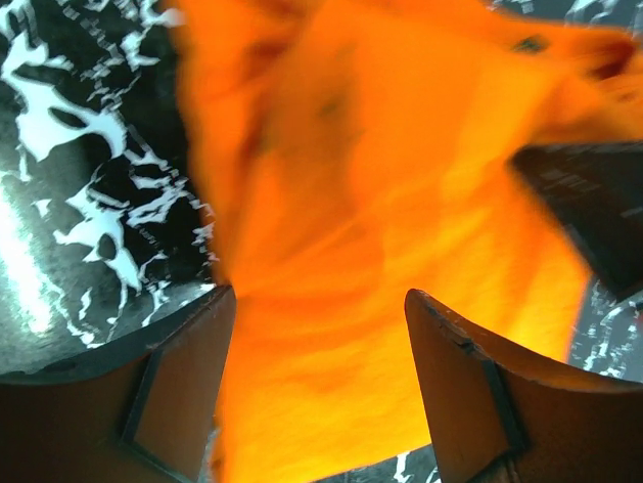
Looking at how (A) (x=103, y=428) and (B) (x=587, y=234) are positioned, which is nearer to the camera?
(A) (x=103, y=428)

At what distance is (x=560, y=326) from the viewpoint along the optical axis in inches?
8.66

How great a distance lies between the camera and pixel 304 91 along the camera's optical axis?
0.136 m

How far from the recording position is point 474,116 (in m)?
0.157

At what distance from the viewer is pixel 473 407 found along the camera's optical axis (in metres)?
0.083

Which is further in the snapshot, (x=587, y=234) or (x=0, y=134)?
(x=587, y=234)

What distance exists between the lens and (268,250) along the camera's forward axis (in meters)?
0.148

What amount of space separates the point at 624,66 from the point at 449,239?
0.121 metres

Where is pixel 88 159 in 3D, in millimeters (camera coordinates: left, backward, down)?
(73, -125, -26)

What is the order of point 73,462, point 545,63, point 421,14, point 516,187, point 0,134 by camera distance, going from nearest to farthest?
point 73,462 < point 0,134 < point 421,14 < point 545,63 < point 516,187

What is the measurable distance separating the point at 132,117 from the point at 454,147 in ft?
0.387

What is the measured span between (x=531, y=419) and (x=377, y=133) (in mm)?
109

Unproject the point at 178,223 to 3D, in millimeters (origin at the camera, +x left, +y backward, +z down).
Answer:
(52, -144, -6)

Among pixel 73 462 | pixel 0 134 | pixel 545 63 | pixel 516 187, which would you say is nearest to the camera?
pixel 73 462

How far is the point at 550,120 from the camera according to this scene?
6.77 inches

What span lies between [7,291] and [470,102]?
177mm

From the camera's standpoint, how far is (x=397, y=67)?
0.141 meters

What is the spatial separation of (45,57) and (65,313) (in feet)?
0.271

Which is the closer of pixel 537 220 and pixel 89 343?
pixel 89 343

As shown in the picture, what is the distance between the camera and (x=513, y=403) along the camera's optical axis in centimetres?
6.6

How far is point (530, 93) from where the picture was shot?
0.162 metres

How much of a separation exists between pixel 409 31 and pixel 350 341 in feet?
0.402

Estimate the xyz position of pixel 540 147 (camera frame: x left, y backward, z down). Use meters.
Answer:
(-0.095, -0.171, -0.041)
